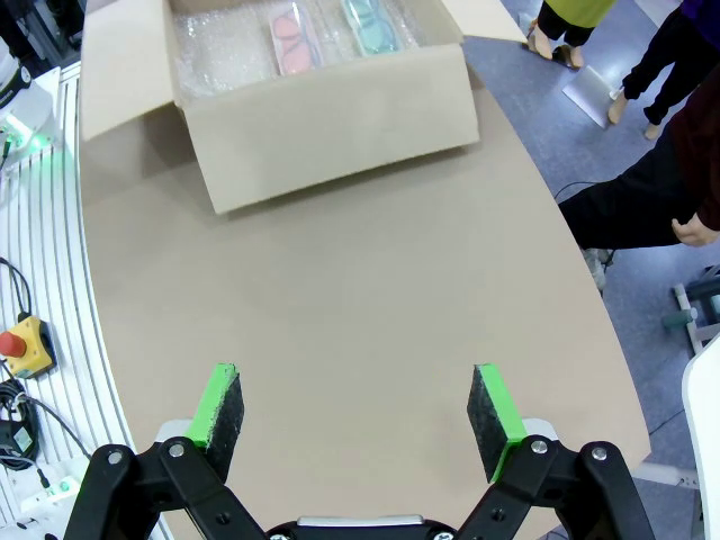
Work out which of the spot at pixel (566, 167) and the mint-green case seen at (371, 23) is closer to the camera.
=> The mint-green case seen at (371, 23), it seems.
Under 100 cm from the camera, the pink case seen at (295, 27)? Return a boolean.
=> true
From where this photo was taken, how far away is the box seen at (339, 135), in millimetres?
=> Around 420 mm.
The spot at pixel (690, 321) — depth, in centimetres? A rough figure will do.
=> 125 cm or so.
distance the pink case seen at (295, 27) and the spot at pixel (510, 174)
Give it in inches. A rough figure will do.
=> They're about 14 in apart.
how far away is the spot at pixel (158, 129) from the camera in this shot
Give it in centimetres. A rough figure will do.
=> Depth: 49 cm.
